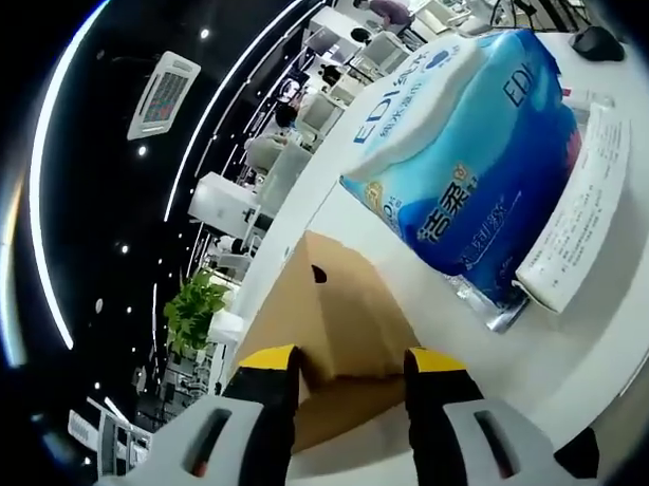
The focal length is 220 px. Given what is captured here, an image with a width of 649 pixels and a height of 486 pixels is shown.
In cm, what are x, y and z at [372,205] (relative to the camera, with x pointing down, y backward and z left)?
(-1.7, -9.8, -2.1)

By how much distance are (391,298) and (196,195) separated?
603.0 centimetres

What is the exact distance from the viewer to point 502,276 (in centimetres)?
8.7

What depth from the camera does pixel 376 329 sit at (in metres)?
0.136

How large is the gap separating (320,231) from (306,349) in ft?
1.213

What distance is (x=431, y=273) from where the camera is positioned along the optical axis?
180mm

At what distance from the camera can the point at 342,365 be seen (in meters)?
0.093

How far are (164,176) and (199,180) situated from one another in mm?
1878

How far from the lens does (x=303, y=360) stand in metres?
0.109

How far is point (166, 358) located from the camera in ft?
16.010

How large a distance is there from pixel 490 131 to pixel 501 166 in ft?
0.047

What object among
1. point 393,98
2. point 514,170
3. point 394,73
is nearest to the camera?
point 514,170

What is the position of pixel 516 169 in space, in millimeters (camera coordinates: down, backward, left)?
(-32, -63, -78)

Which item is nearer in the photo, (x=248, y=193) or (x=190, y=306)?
(x=190, y=306)

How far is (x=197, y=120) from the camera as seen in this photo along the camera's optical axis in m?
3.158

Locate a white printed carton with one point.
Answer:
(580,209)

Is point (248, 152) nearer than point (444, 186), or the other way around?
point (444, 186)

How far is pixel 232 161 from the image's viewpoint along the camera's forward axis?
5514 millimetres
